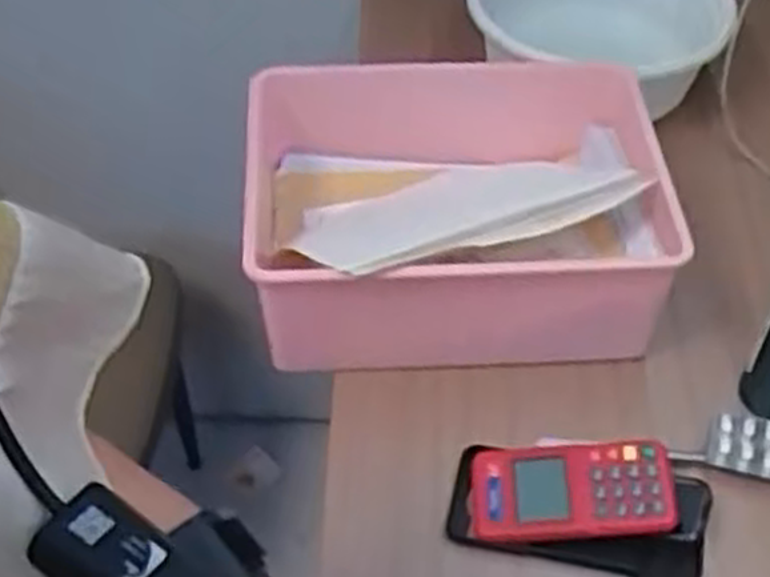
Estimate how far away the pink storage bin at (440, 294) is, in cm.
78.8
